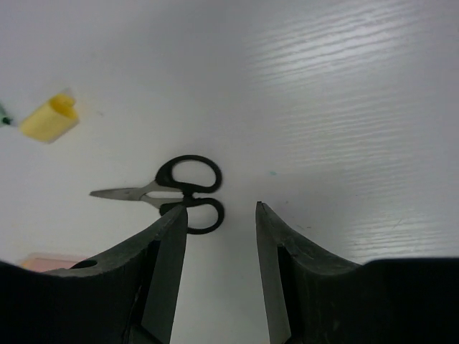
So is the scissors closer to the fingertips, or the yellow eraser?
Answer: The scissors
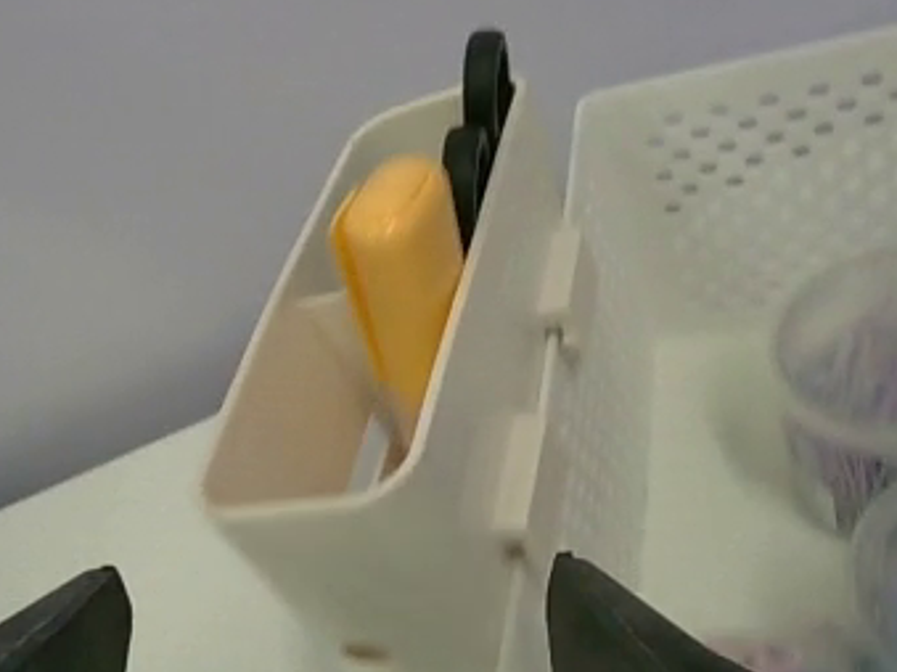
So is the yellow marker closer to the fingertips, or the perforated bin at (599, 419)?
Answer: The yellow marker
